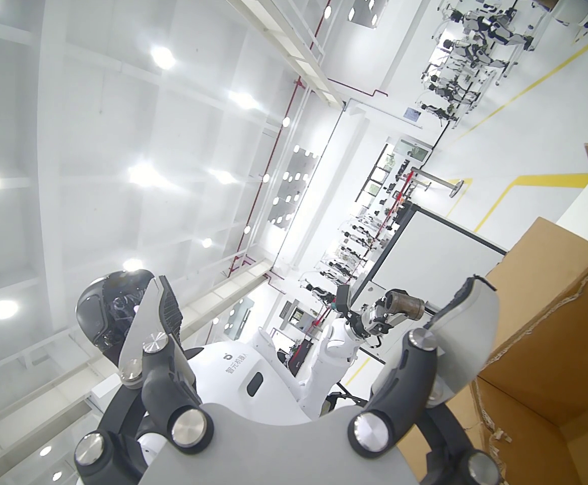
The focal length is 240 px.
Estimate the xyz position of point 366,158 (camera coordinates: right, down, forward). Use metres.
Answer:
(1.688, -1.911, 5.404)

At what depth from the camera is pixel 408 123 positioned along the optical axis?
15.722 feet

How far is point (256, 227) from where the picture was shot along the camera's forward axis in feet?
19.067

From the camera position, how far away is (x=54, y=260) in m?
2.662

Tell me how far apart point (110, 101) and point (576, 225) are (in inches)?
136.70

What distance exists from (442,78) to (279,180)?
143.61 inches

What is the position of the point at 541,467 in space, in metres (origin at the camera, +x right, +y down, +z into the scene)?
(0.264, 0.243, 0.233)

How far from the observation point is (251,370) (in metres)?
0.540

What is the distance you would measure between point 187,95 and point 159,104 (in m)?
0.395

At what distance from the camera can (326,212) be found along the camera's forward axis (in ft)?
19.949

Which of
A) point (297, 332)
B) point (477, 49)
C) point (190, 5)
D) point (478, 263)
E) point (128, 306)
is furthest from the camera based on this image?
point (297, 332)

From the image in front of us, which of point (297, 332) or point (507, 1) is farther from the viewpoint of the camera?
point (297, 332)

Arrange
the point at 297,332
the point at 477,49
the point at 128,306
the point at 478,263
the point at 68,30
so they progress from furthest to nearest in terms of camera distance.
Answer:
the point at 297,332 > the point at 477,49 > the point at 68,30 > the point at 478,263 > the point at 128,306

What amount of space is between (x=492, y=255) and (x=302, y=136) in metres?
5.441

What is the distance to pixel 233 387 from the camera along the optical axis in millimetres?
495

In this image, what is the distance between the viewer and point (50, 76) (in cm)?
193.9

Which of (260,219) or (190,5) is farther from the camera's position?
(260,219)

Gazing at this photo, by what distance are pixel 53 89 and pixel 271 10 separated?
2.494 meters

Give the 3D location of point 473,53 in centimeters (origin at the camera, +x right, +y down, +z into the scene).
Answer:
(295.5, -310.2, 371.8)

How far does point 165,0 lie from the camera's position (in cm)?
233.6

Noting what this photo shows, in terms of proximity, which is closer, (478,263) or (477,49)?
(478,263)

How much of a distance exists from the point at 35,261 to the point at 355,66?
592.1 centimetres

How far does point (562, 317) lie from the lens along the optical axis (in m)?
0.253
